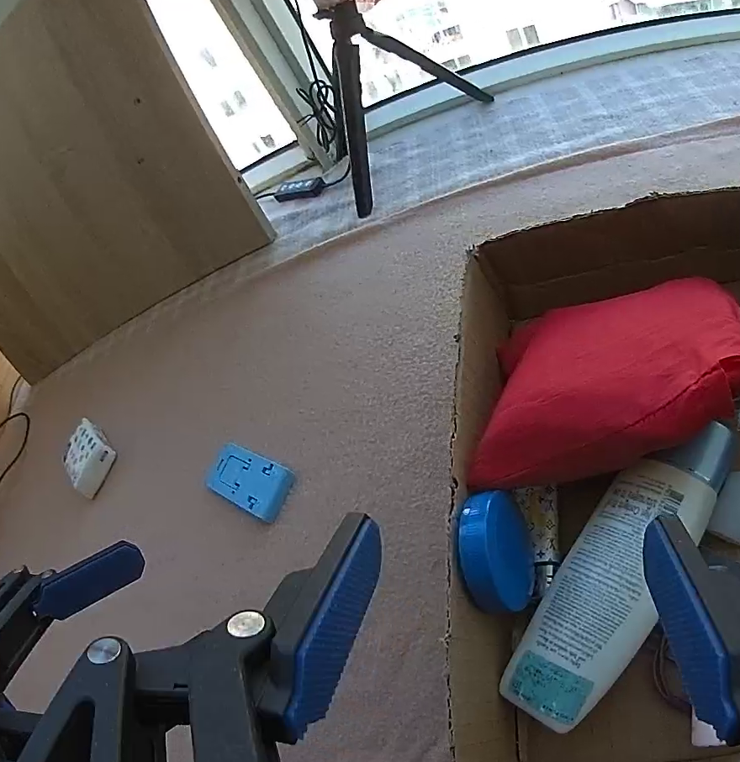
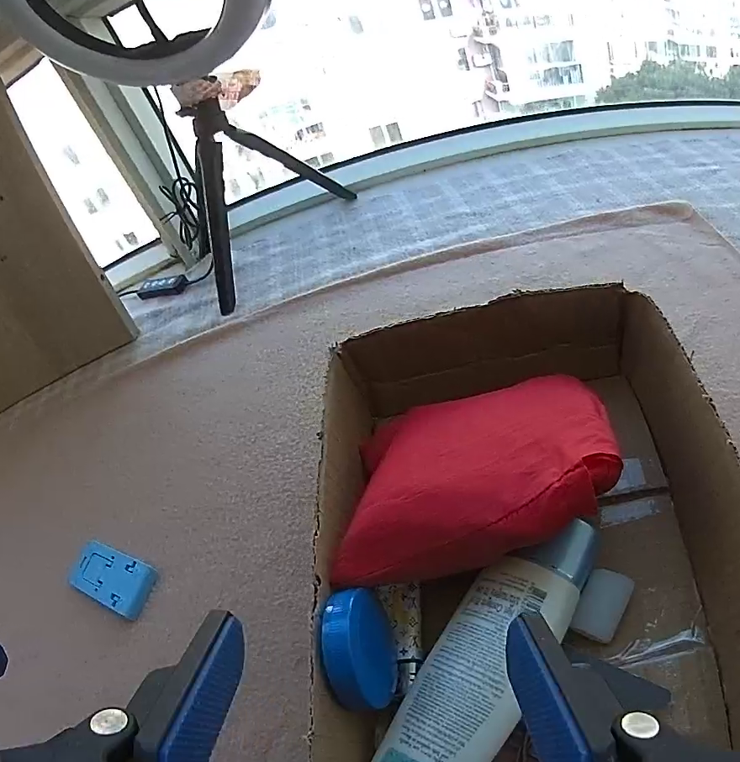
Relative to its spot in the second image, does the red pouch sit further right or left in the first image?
right
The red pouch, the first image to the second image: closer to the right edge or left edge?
left edge
